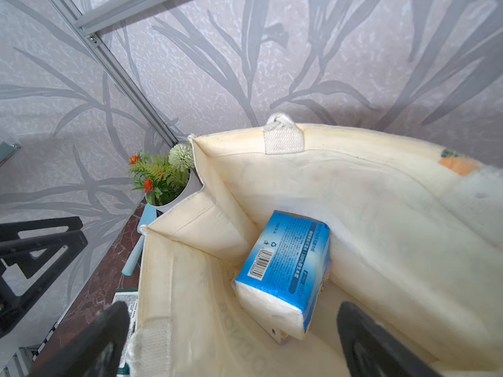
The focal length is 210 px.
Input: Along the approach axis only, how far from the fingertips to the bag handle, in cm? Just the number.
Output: 14.1
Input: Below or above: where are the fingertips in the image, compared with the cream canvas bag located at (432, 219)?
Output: Below
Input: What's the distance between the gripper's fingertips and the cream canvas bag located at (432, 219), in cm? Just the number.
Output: 17.0
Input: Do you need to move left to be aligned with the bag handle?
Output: No
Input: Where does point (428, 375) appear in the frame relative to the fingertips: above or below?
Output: Below
